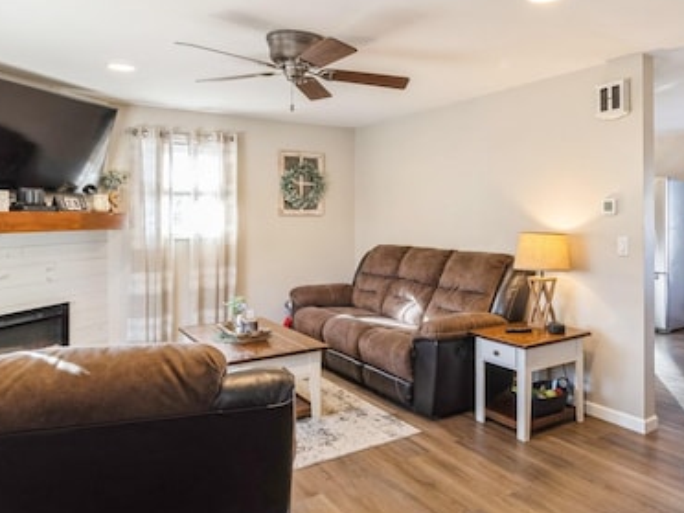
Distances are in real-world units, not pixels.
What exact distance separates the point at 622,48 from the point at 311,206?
3.69 m

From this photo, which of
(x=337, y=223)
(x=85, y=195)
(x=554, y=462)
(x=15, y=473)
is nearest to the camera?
(x=15, y=473)

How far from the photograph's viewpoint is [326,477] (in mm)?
2815

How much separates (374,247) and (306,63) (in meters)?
3.05

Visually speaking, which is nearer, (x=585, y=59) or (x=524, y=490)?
(x=524, y=490)

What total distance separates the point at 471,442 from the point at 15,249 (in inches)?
141

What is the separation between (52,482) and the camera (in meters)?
1.43

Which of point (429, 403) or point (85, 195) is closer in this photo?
point (429, 403)

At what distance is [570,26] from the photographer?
8.42ft

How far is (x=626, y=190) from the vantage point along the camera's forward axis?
3074 millimetres

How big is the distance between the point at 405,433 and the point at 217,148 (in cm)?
334

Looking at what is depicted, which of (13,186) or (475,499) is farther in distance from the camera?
(13,186)

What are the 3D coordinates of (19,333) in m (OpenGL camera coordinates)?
(-2.37, -0.56, -4.33)

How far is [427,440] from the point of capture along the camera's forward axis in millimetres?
3180

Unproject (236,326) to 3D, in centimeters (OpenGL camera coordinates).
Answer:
(-69, -47, -373)

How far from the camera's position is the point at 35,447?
1397 millimetres

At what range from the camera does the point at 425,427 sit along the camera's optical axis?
11.1 ft

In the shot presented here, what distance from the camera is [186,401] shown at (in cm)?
148

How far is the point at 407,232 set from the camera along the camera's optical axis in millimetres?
5332

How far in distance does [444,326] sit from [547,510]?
1.32 m

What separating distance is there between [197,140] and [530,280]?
3395mm

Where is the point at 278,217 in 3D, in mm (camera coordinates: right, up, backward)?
(-640, 428, -5728)

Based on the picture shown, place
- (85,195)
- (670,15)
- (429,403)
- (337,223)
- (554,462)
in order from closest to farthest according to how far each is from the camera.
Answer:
(670,15), (554,462), (429,403), (85,195), (337,223)
